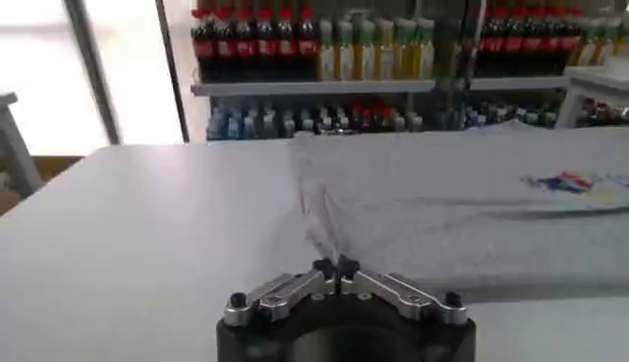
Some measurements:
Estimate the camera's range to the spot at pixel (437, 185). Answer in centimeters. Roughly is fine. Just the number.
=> 33
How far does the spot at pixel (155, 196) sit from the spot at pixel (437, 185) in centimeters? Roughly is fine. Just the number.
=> 29
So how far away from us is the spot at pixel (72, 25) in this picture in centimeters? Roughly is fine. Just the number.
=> 156
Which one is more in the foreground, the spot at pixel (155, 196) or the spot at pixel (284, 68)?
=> spot at pixel (155, 196)
